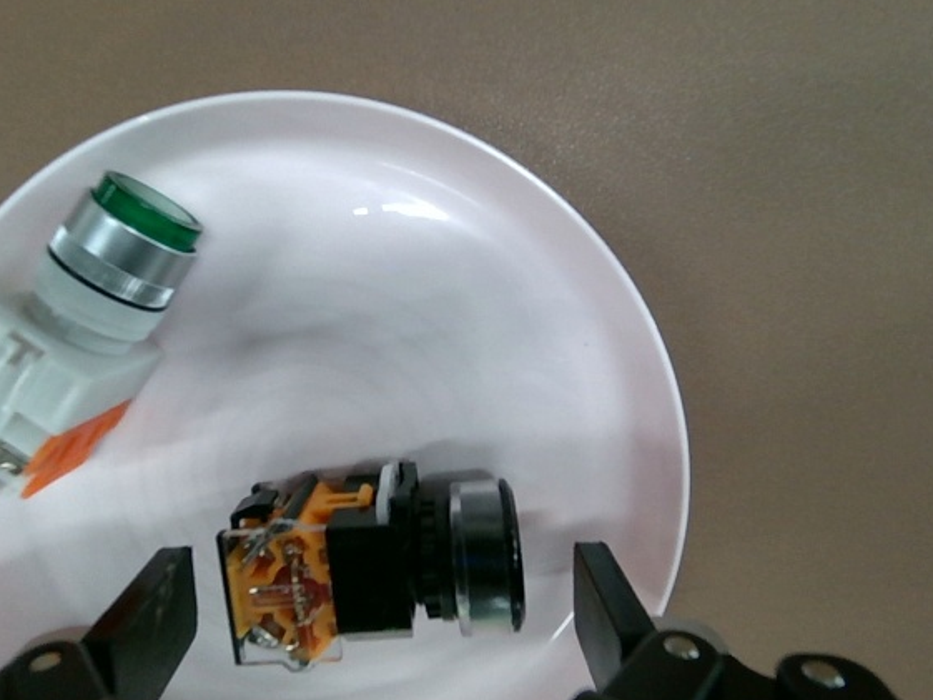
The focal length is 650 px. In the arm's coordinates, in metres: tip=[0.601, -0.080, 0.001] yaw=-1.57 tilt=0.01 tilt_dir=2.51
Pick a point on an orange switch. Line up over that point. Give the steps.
Orange switch: at (373, 569)
Spot straight below the gripper: (383, 556)
Error right in the picture ≈ 0.000 m
Error up in the picture ≈ 0.008 m, after correcting for the viewing angle (in raw pixels, the point is below the landing spot)
Picture right, in the arm's axes = (cos(yaw), sin(yaw)) = (cos(-1.57), sin(-1.57)) = (0.001, -1.000)
Picture up, in the arm's axes = (-sin(yaw), cos(yaw)) = (1.000, 0.001)
Move = error right · picture right + error up · picture up = 0.000 · (0.001, -1.000) + 0.008 · (1.000, 0.001) = (0.008, 0.000) m
Target = tip + move = (0.601, -0.080) + (0.008, 0.000) = (0.609, -0.080) m
Length of the move = √(0.008² + 0.000²) = 0.008 m
Lined up before moving (within 0.02 m)? 0.008 < 0.02, so yes
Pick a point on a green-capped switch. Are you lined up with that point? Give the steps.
Green-capped switch: at (55, 351)
Spot straight below the gripper: (383, 556)
Error right in the picture ≈ -0.063 m
Error up in the picture ≈ 0.058 m
Picture right, in the arm's axes = (cos(yaw), sin(yaw)) = (cos(-1.57), sin(-1.57)) = (0.001, -1.000)
Picture up, in the arm's axes = (-sin(yaw), cos(yaw)) = (1.000, 0.001)
Move = error right · picture right + error up · picture up = -0.063 · (0.001, -1.000) + 0.058 · (1.000, 0.001) = (0.058, 0.063) m
Target = tip + move = (0.601, -0.080) + (0.058, 0.063) = (0.659, -0.017) m
Length of the move = √(0.058² + 0.063²) = 0.086 m
Lined up (within 0.02 m)? 0.086 ≥ 0.02, so no
